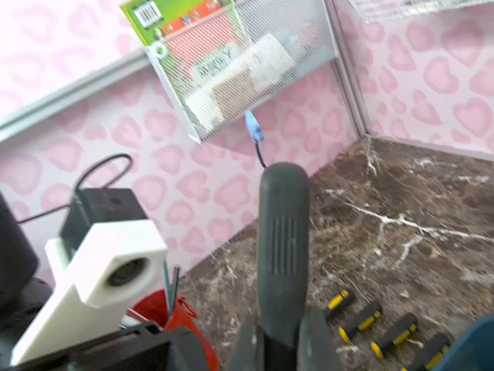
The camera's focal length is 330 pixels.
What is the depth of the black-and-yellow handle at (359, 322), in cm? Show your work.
Real size ≈ 6.1 cm
Opposite edges: (342, 338), (380, 305)
Size in pixels = √((380 - 342)² + (338 - 305)²) = 50 px
Distance = focal length × real size / size in pixels = 330 × 6.1 / 50 = 40.3 cm
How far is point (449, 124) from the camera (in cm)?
65.0
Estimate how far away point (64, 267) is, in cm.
15.1
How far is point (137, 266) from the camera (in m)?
0.155
